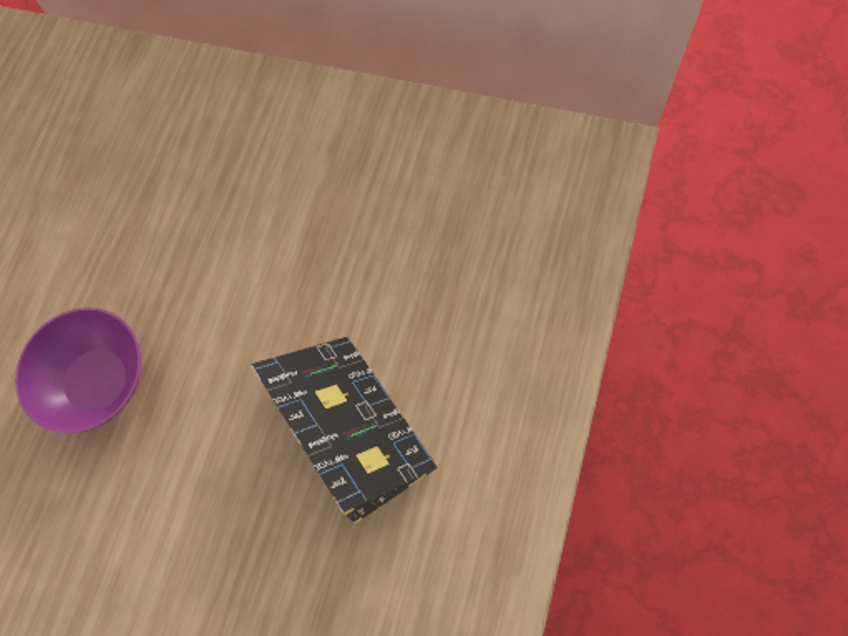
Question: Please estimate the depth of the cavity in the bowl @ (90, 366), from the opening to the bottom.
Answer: 4.0 cm

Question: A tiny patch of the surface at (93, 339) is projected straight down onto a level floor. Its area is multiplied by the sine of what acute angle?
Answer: 48°

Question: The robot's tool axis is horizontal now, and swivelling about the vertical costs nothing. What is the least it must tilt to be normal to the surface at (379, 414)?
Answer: 50°

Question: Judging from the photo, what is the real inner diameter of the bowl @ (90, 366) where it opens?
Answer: 12.2 cm

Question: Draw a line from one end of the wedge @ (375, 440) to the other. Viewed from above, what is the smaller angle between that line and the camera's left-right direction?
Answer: 56°

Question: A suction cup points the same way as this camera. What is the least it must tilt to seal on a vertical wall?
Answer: 69°

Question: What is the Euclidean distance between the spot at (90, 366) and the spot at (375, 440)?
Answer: 31.1 cm

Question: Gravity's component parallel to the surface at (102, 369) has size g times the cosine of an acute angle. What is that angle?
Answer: 90°

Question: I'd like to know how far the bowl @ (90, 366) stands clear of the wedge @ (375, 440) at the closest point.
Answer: 11.8 cm

